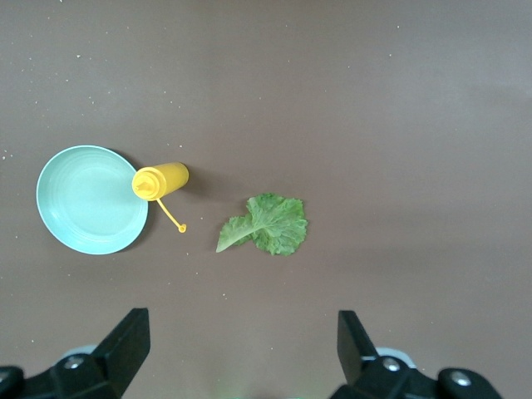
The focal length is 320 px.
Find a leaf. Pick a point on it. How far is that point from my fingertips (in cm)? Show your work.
Where the fingertips would meet: pixel (247, 318), depth ≈ 16.4 cm
Leaf: pixel (276, 224), depth ≈ 58.3 cm
Forward = object depth − fingertip depth = 58.3 − 16.4 = 41.9 cm
Right of the fingertips ≈ 2.6 cm
Down from the fingertips ≈ -1.8 cm
Total distance = √(forward² + right² + down²) = √(41.9² + 2.6² + (-1.8)²) = 42.0 cm
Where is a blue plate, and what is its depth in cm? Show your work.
Location: (89, 207)
Edges: (70, 147), (110, 253)
Apparent size = √((110 − 70)² + (253 − 147)²) = 113 px
Physical size ≈ 19.9 cm
Distance = focal length × physical size / apparent size = 320 × 19.9 / 113 = 56.4 cm
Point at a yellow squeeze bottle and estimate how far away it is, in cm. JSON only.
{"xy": [154, 182], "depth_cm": 43.5}
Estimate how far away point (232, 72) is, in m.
0.55
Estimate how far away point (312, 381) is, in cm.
66.7
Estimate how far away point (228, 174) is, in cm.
58.5
